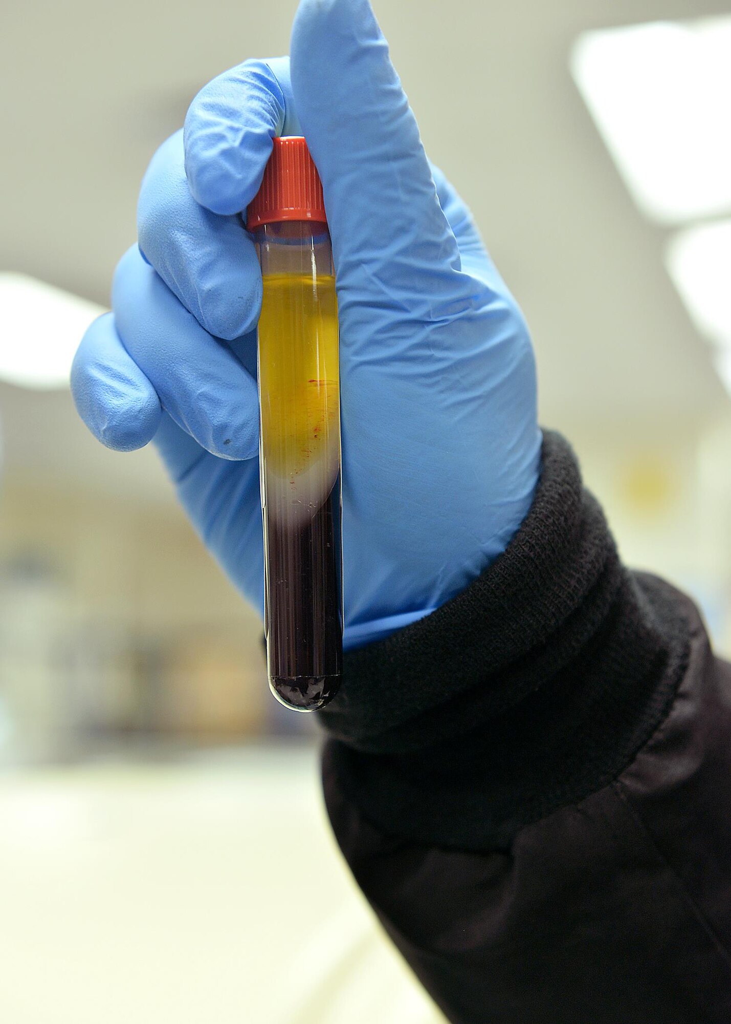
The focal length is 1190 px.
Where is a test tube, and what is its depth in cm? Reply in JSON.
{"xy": [300, 431], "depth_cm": 21.7}
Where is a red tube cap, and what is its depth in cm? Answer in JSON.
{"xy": [288, 186], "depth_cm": 22.3}
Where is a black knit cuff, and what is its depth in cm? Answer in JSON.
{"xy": [510, 682], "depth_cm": 25.4}
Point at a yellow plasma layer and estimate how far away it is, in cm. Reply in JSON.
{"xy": [298, 389], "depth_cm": 21.7}
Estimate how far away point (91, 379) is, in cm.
24.2
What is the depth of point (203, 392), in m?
0.237
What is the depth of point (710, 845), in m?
0.260
